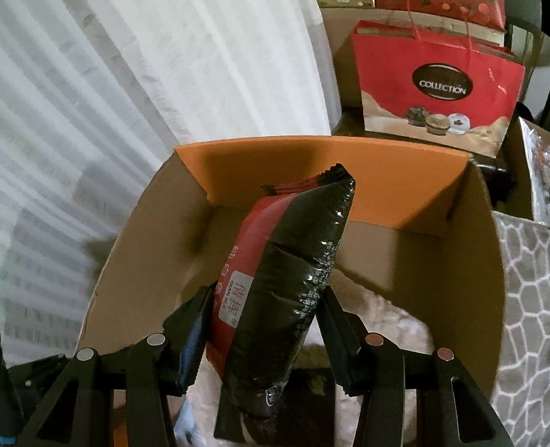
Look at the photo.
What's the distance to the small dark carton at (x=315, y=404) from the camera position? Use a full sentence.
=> The depth at the small dark carton at (x=315, y=404) is 11.0 centimetres.
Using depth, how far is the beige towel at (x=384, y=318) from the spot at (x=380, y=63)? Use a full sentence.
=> Going straight from the beige towel at (x=384, y=318) to the spot at (x=380, y=63) covers 41.4 centimetres.
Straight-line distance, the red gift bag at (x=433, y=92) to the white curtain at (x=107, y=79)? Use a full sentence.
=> The red gift bag at (x=433, y=92) and the white curtain at (x=107, y=79) are 49.0 centimetres apart.
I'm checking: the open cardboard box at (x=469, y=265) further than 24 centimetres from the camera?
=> No.
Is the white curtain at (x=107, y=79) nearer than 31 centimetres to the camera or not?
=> Yes.
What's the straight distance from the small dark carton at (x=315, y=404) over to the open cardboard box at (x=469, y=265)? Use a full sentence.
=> Between the small dark carton at (x=315, y=404) and the open cardboard box at (x=469, y=265), the distance is 12.0 centimetres.
